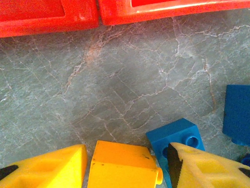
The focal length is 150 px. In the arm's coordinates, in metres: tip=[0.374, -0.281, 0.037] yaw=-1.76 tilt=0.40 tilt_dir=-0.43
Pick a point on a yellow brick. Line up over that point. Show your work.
Yellow brick: at (121, 168)
Where the gripper would land: (125, 151)
Offset right in the image ≈ -0.003 m
Offset up in the image ≈ -0.005 m
Image right, in the arm's axes = (cos(yaw), sin(yaw)) = (cos(-1.76), sin(-1.76)) = (-0.188, -0.982)
Image up, in the arm's axes = (-sin(yaw), cos(yaw)) = (0.982, -0.188)
Move = offset right · image right + offset up · image up = -0.003 · (-0.188, -0.982) + (-0.005) · (0.982, -0.188) = (-0.004, 0.004) m
New position = tip + move = (0.374, -0.281) + (-0.004, 0.004) = (0.370, -0.277) m
Distance to move = √((-0.004)² + 0.004²) = 0.006 m
Lined up to begin with (within 0.02 m)? 0.006 < 0.02, so yes
